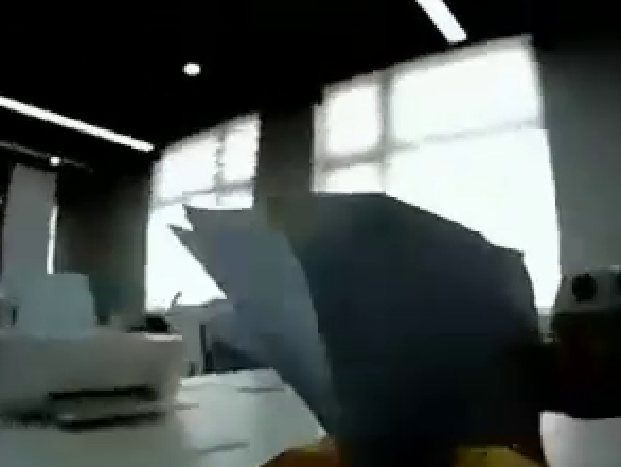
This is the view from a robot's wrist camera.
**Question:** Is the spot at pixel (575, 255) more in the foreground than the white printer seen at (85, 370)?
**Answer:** No

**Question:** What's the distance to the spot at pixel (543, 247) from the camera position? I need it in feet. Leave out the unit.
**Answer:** 7.4

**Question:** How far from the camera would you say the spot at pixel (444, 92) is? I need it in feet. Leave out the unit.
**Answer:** 9.1

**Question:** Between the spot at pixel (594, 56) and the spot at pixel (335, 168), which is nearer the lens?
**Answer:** spot at pixel (594, 56)

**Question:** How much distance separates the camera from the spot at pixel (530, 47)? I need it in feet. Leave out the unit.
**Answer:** 7.9

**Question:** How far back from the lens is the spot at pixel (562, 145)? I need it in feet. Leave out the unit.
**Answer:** 7.3

